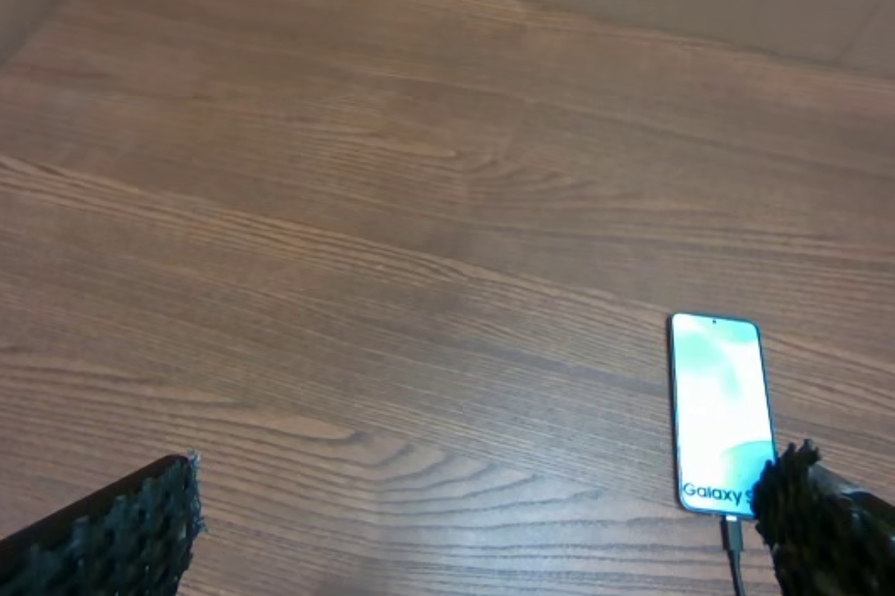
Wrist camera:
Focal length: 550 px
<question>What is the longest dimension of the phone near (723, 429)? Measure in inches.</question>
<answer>6.2 inches</answer>
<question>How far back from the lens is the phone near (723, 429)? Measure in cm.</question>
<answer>41.7 centimeters</answer>
